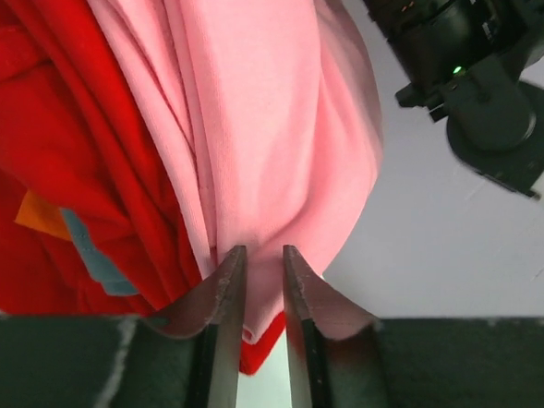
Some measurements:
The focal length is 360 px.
Distance from camera to the spot at pixel <252, 330>: does it exceed 6 cm? Answer in JSON. -> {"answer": true}
The spot at pixel <446, 279> — depth, in centimetres? A rough figure will do. Answer in JSON. -> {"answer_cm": 46}
Judging from the image, how far is the spot at pixel <312, 181> from the spot at pixel <162, 187>, in centimetres? A rough figure will do. Answer in JSON. -> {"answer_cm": 8}
Depth estimate for the spot at pixel <162, 187>, please. Give it in centimetres. A rough figure will do. Answer in JSON. -> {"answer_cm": 12}
The spot at pixel <30, 166> or the spot at pixel <434, 300>, which one's closer? Answer in JSON. -> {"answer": "spot at pixel <30, 166>"}
What's the as-the-crow-flies distance from the spot at pixel <252, 330> to the spot at pixel <446, 279>, in centimetres? A rough figure will do. Answer in JSON. -> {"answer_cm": 40}
Tell me which of the spot at pixel <312, 181> and the spot at pixel <93, 81> is more distant from the lens. Answer in JSON. -> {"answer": "spot at pixel <312, 181>"}
